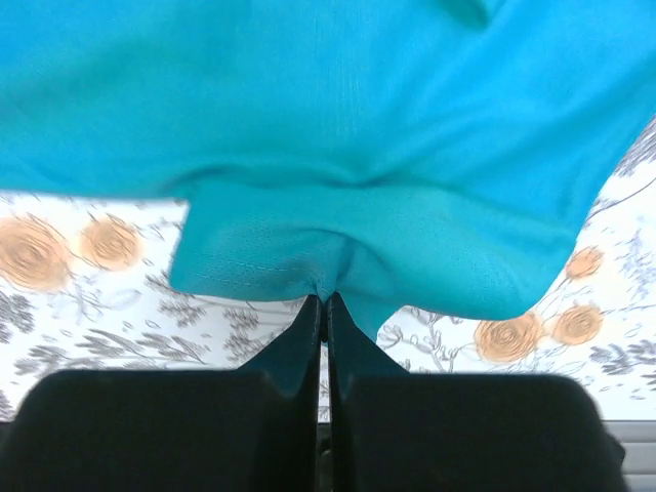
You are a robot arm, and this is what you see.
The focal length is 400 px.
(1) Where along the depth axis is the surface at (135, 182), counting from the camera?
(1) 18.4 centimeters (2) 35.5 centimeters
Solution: 1
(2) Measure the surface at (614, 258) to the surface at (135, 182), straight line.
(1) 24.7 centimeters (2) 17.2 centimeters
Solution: 1
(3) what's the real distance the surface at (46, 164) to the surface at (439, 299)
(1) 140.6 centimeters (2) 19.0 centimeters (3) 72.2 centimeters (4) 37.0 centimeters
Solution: 2
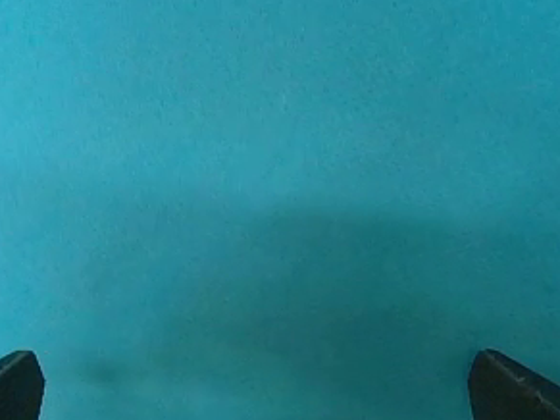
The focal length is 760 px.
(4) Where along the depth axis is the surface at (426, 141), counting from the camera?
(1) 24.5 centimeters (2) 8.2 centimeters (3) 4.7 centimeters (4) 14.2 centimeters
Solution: 4
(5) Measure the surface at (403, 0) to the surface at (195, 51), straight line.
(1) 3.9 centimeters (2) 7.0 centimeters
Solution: 1
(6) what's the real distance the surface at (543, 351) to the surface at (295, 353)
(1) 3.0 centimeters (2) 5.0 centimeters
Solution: 2
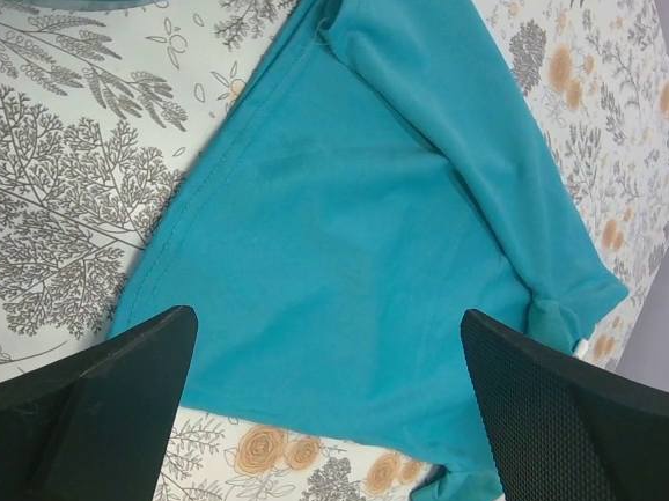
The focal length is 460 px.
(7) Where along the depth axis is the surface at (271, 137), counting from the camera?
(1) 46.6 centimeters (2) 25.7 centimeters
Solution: 2
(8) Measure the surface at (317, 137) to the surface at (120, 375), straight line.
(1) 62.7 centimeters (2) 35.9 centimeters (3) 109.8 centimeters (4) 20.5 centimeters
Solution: 4
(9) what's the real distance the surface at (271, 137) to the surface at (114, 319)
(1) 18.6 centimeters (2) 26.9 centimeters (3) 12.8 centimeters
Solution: 3
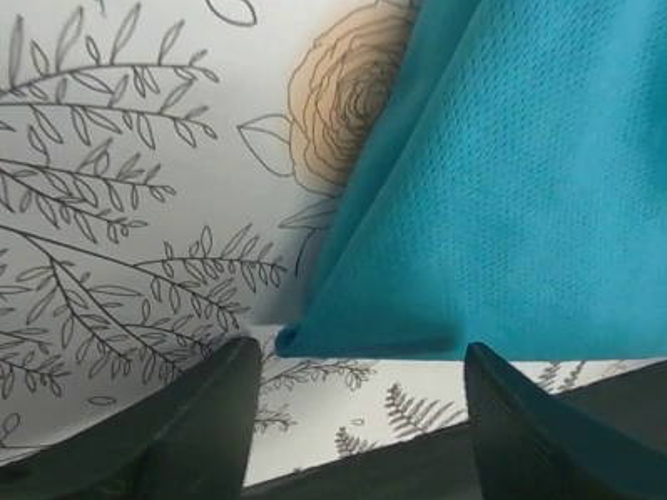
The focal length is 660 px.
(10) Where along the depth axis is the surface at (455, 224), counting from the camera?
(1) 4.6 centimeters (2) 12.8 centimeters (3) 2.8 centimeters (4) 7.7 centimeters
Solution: 2
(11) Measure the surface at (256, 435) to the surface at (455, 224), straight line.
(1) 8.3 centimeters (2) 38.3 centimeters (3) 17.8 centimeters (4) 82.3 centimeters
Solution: 1
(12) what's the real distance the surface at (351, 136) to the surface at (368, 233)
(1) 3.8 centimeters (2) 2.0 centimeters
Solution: 2
